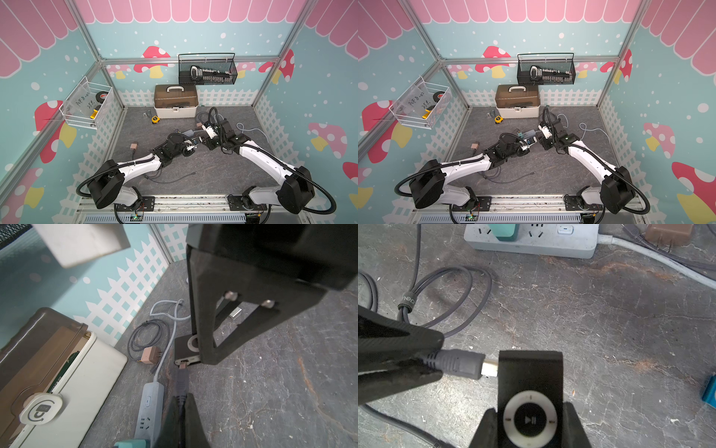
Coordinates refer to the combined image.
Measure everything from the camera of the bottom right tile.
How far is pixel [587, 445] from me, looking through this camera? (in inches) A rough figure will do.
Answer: 3 inches.
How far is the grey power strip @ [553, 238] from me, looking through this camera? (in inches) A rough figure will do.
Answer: 10 inches.
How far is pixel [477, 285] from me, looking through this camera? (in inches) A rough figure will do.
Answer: 11 inches.
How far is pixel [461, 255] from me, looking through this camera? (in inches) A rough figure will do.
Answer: 12 inches.
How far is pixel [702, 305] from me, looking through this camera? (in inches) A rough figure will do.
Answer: 9 inches.
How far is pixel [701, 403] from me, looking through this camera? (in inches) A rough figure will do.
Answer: 9 inches.
